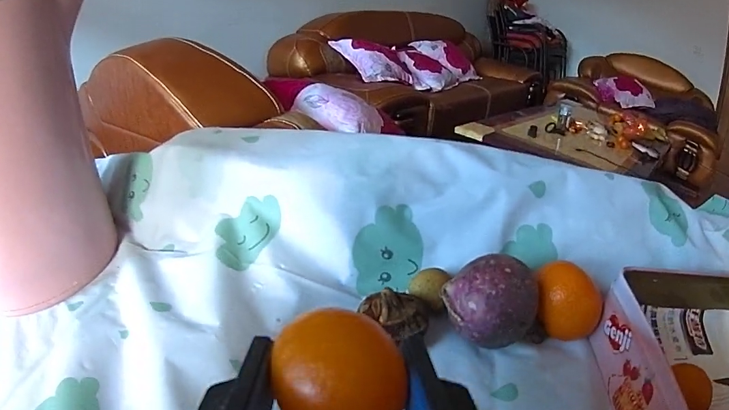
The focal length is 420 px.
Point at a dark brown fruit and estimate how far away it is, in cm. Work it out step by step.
Pixel: (393, 313)
Endpoints: (375, 293), (422, 331)
Apparent span = √((422 − 375)² + (331 − 293)²) = 60 px
True span ≈ 3.2 cm
Depth = focal length × true span ÷ apparent span = 420 × 3.2 ÷ 60 = 22.4 cm
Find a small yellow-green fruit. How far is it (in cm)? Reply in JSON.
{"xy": [429, 284], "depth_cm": 23.0}
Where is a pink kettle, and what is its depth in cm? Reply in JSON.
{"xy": [0, 146], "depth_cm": 18.5}
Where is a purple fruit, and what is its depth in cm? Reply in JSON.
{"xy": [492, 299], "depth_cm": 18.8}
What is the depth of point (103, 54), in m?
1.774
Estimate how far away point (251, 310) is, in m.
0.228
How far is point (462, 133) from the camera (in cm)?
160.2
